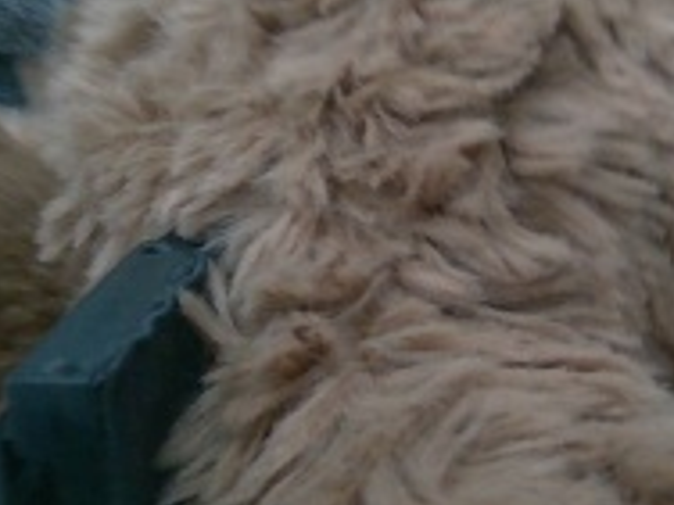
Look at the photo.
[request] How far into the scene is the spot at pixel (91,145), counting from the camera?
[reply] 9.5 cm or so.
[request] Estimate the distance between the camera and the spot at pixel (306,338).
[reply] Close to 7.7 cm.
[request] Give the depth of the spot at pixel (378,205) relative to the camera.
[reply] Around 8.0 cm.
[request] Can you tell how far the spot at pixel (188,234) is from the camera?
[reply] 8.6 cm.
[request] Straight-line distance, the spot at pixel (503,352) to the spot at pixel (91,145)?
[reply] roughly 5.4 cm
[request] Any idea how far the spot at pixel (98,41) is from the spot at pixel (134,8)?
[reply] Somewhere around 0.6 cm.
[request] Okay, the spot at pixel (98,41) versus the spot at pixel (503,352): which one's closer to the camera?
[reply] That would be the spot at pixel (503,352).
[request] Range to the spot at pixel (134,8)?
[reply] That's 9.2 cm.
